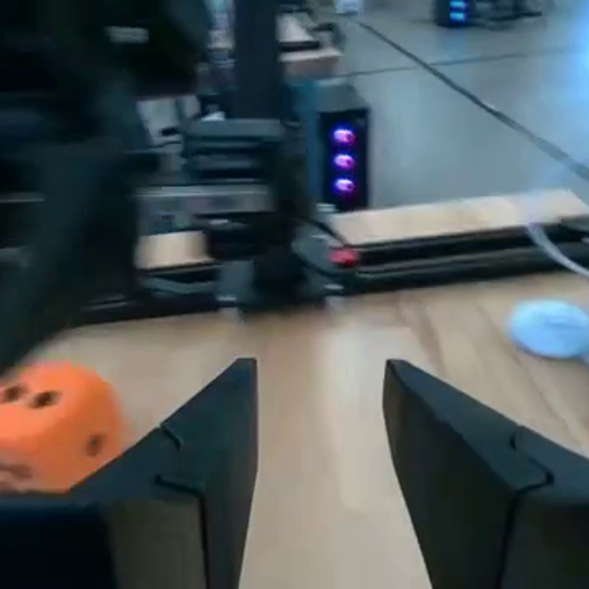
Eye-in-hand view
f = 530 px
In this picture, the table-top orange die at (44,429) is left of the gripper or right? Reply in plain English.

I'm going with left.

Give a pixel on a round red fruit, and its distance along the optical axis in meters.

I'd need a view that shows the round red fruit, and this one doesn't.

